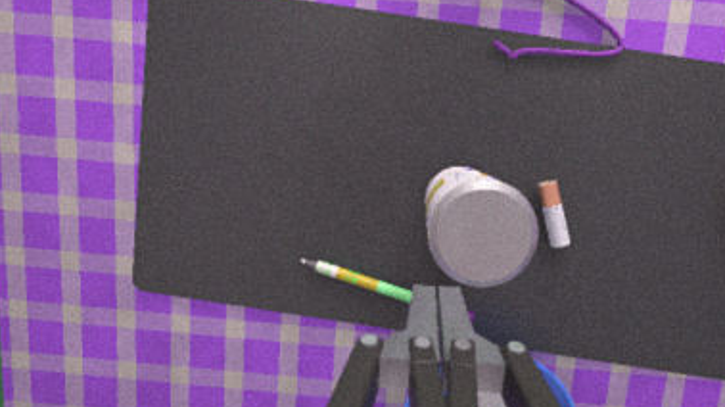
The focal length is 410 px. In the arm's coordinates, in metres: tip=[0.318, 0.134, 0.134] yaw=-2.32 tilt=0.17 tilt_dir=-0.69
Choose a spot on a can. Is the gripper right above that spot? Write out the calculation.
Can: at (478, 227)
Spot straight below the gripper: (427, 217)
Gap right in the picture ≈ 0.021 m
Gap up in the picture ≈ 0.019 m, after correcting for the viewing angle (in raw pixels, the point is below the landing spot)
Picture right, in the arm's axes = (cos(yaw), sin(yaw)) = (cos(-2.32), sin(-2.32)) = (-0.681, -0.732)
Picture up, in the arm's axes = (-sin(yaw), cos(yaw)) = (0.732, -0.681)
Move = gap right * picture right + gap up * picture up = 0.021 * (-0.681, -0.732) + 0.019 * (0.732, -0.681) = (0.000, -0.028) m
New position = tip + move = (0.318, 0.134) + (0.000, -0.028) = (0.318, 0.106) m
Distance to move = sqrt(0.000^2 + (-0.028)^2) = 0.028 m
Lined up (within 0.02 m)? 0.028 >= 0.02, so no
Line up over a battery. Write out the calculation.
Battery: at (553, 214)
Spot straight below the gripper: (427, 217)
Gap right in the picture ≈ 0.095 m
Gap up in the picture ≈ 0.009 m
Picture right, in the arm's axes = (cos(yaw), sin(yaw)) = (cos(-2.32), sin(-2.32)) = (-0.681, -0.732)
Picture up, in the arm's axes = (-sin(yaw), cos(yaw)) = (0.732, -0.681)
Move = gap right * picture right + gap up * picture up = 0.095 * (-0.681, -0.732) + 0.009 * (0.732, -0.681) = (-0.058, -0.076) m
New position = tip + move = (0.318, 0.134) + (-0.058, -0.076) = (0.260, 0.058) m
Distance to move = sqrt((-0.058)^2 + (-0.076)^2) = 0.096 m
Lined up before the move (within 0.02 m)? 0.096 >= 0.02, so no
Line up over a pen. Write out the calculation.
Pen: at (365, 281)
Spot straight below the gripper: (427, 217)
Gap right in the picture ≈ -0.048 m
Gap up in the picture ≈ -0.053 m
Picture right, in the arm's axes = (cos(yaw), sin(yaw)) = (cos(-2.32), sin(-2.32)) = (-0.681, -0.732)
Picture up, in the arm's axes = (-sin(yaw), cos(yaw)) = (0.732, -0.681)
Move = gap right * picture right + gap up * picture up = -0.048 * (-0.681, -0.732) + (-0.053) * (0.732, -0.681) = (-0.006, 0.071) m
New position = tip + move = (0.318, 0.134) + (-0.006, 0.071) = (0.312, 0.205) m
Distance to move = sqrt((-0.006)^2 + 0.071^2) = 0.071 m
Lined up before the move (within 0.02 m)? 0.071 >= 0.02, so no
